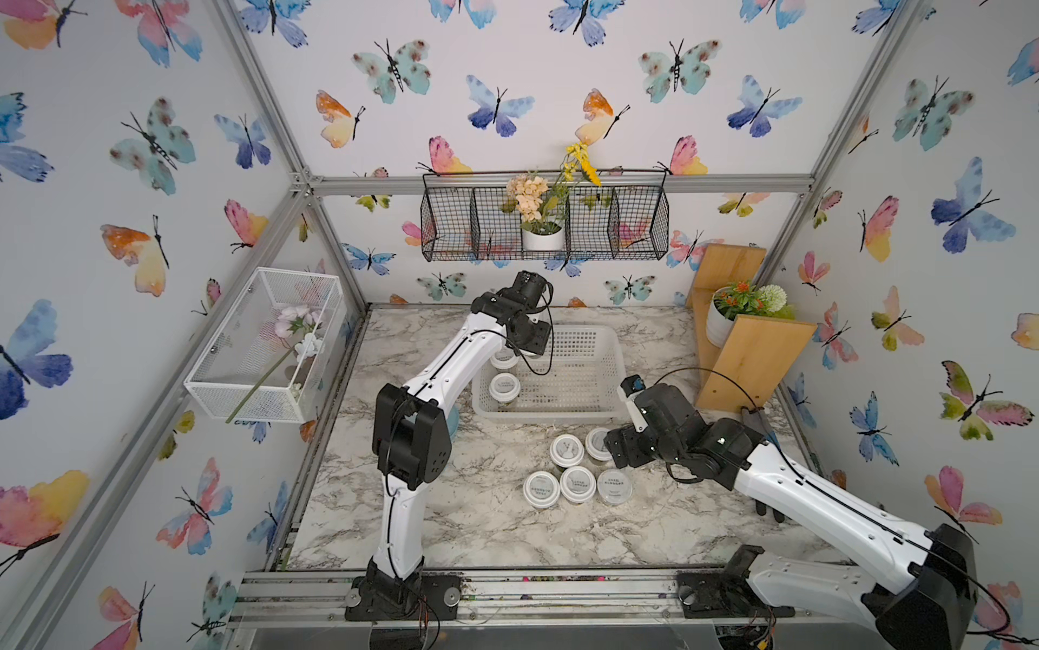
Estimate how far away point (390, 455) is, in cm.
55.5
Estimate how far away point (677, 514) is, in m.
0.85
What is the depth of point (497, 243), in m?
1.13
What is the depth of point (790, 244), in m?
1.07
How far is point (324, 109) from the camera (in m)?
0.85
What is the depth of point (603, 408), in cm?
100.5
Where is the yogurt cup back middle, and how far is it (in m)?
(565, 450), 0.871 m
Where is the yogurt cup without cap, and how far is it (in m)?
(614, 486), 0.838 m
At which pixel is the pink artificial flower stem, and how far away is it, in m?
(298, 328), 0.766 m
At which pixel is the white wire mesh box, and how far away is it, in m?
(278, 345), 0.750 m
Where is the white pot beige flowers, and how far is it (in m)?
(540, 202), 0.838 m
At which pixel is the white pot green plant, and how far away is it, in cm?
(727, 302), 94.3 cm
